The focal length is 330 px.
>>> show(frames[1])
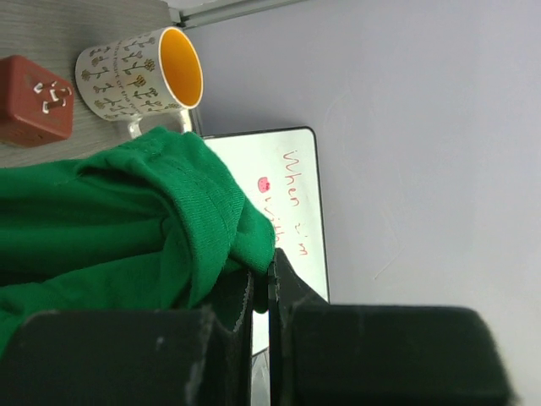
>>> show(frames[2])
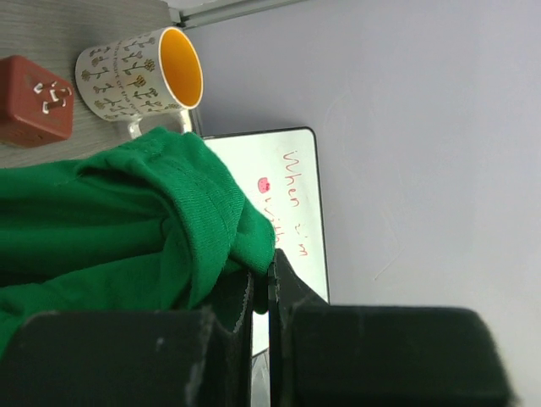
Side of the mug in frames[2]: left.
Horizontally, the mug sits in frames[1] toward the left.
